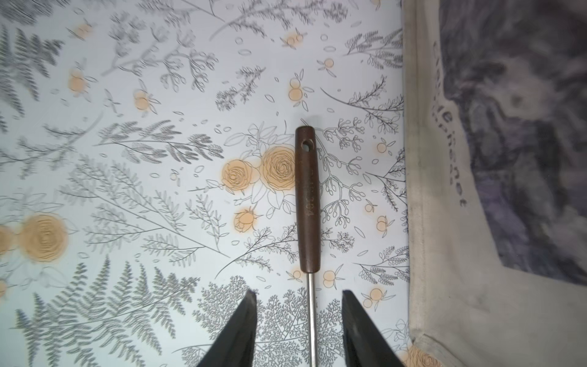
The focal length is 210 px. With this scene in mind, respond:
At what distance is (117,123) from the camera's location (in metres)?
0.185

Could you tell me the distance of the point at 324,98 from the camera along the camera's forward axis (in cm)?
19.6

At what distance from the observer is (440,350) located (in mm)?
172

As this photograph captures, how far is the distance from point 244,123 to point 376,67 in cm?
13.7

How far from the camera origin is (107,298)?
18.2 cm

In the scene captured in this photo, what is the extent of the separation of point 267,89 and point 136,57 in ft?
0.398

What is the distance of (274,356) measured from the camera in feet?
0.626

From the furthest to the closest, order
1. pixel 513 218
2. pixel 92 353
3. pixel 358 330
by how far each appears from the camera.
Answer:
pixel 92 353 → pixel 513 218 → pixel 358 330

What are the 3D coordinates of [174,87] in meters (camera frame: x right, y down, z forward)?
(-0.112, -0.084, 0.189)

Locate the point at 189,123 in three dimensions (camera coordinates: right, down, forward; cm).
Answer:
(-9.8, -5.3, 18.9)

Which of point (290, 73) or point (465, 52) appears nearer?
point (465, 52)

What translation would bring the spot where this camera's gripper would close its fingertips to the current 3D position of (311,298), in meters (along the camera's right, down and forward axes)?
(0.013, 0.044, 0.088)

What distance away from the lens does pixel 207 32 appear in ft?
0.628

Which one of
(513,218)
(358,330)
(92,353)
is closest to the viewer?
(358,330)

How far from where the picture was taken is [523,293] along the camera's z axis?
0.350ft

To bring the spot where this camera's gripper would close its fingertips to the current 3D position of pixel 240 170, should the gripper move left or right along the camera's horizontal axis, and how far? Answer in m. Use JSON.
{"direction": "left", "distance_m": 0.052}

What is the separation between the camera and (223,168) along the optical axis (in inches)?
7.46

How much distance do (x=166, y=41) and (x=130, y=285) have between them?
0.209 metres

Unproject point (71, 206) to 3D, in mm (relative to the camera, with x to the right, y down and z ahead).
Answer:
(-199, 18, 182)

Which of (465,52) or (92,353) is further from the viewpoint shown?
(92,353)

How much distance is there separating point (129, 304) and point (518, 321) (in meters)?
0.282

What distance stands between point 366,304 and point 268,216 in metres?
0.120

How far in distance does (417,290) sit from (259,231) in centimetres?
15.6

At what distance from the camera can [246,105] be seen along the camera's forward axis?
19.2 centimetres

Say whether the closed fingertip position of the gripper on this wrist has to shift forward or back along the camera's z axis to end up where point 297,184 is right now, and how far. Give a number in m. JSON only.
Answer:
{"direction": "forward", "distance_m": 0.083}

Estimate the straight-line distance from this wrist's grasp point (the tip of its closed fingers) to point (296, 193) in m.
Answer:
0.095

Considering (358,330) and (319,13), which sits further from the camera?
(319,13)
